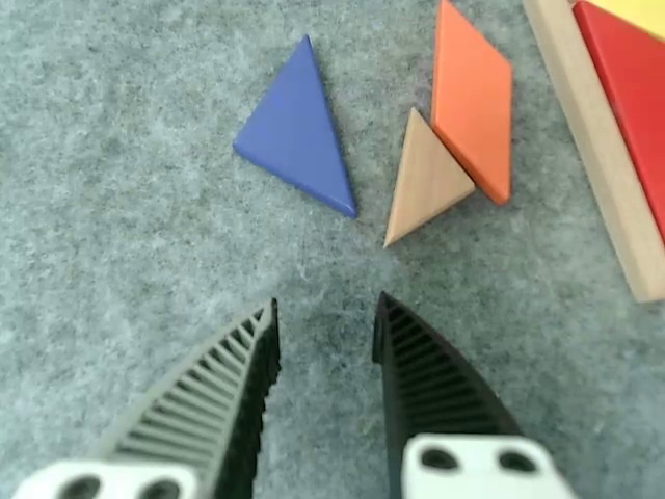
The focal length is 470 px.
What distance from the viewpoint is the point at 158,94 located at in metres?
0.161

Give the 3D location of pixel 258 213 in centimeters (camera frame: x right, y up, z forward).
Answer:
(-2.1, 1.0, 15.6)

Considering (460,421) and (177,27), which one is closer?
(460,421)

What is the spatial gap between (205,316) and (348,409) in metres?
0.053

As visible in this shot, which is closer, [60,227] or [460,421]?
[460,421]

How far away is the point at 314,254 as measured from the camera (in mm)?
154

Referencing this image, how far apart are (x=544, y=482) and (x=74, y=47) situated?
18.2 cm

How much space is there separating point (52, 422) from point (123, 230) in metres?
0.061

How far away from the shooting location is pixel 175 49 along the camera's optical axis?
16.5cm

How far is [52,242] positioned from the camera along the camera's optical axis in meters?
0.151

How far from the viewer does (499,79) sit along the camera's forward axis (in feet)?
0.529

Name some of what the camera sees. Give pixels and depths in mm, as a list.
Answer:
- table (103,259): 151 mm

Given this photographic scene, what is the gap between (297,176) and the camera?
0.151 metres

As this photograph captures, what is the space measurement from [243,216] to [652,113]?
141 millimetres

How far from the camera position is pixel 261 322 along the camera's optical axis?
0.112m

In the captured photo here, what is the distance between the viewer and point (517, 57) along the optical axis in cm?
17.3

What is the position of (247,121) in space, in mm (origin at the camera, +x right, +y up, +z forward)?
(-24, 40, 154)

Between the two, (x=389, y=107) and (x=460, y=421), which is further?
(x=389, y=107)
